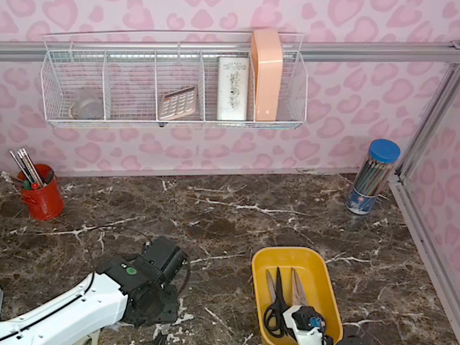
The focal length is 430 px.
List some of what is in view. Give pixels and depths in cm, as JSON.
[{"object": "blue lid pencil tube", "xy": [373, 175], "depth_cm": 103.8}, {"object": "small calculator on shelf", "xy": [181, 103], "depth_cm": 95.7}, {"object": "white card on shelf", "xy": [232, 86], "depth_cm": 94.4}, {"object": "pink box on shelf", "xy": [266, 49], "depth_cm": 82.9}, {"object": "red pen bucket", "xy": [46, 203], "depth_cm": 115.2}, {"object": "pens in bucket", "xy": [32, 180], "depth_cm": 110.2}]
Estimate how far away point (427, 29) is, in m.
0.957
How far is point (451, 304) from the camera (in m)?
0.994
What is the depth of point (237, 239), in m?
1.090
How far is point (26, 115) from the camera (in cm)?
112.6
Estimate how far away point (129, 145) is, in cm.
120.6
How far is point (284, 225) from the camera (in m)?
1.115
